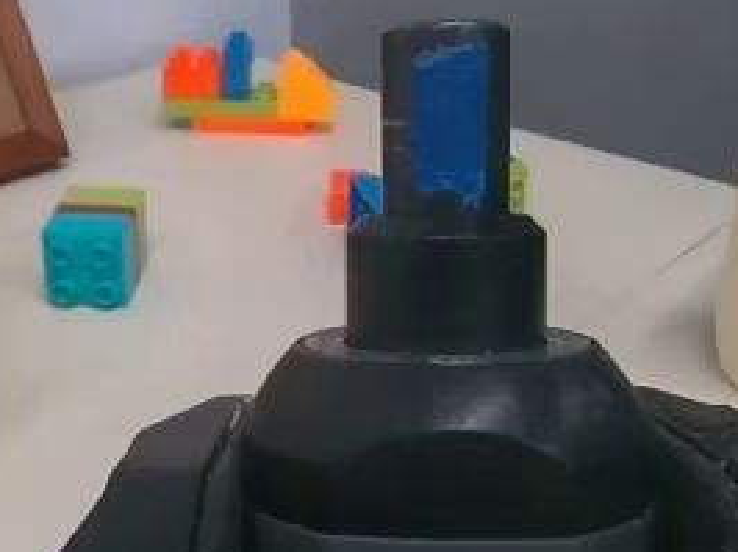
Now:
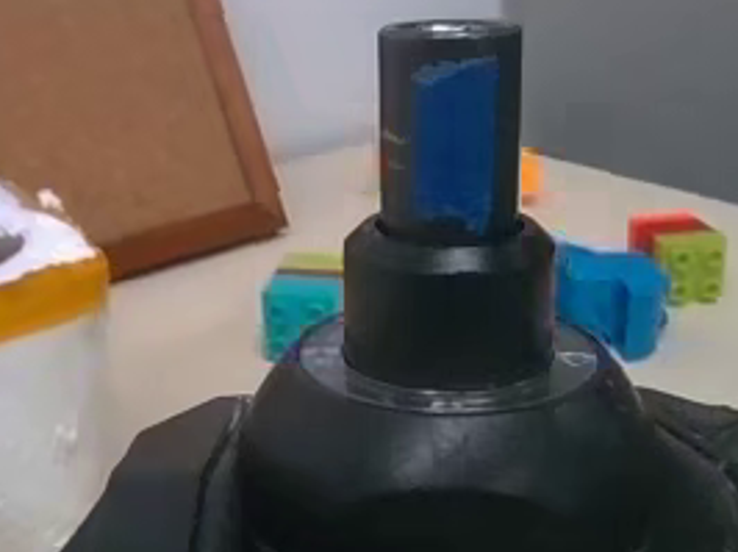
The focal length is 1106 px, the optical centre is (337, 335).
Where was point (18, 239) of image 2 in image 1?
out of view
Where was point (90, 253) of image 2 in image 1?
out of view
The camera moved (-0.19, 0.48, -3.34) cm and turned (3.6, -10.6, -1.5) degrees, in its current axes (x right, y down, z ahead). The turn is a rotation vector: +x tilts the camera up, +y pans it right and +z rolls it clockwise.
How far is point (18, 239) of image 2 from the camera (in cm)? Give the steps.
Same point in image 1: out of view, so can't triangulate
Depth by eye ≈ 34.1 cm
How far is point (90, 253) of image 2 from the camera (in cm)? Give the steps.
Same point in image 1: out of view, so can't triangulate
Depth by eye ≈ 33.0 cm
